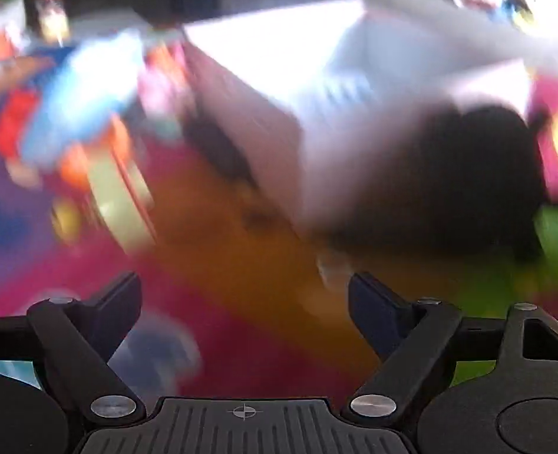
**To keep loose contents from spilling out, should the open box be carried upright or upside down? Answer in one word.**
Upright

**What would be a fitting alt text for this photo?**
A blurry view past a black gripper shows an open box and assorted objects on a multicoloured surface.

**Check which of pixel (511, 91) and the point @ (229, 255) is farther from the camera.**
pixel (511, 91)

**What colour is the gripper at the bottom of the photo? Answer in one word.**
Black

